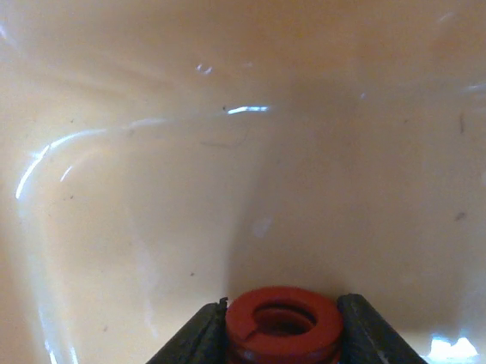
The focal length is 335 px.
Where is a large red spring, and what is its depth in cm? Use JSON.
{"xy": [283, 341], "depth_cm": 7.8}
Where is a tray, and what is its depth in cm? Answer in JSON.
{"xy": [258, 126], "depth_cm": 8.9}
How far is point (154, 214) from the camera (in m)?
0.10
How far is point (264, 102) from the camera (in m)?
0.09
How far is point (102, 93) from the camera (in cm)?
9.8
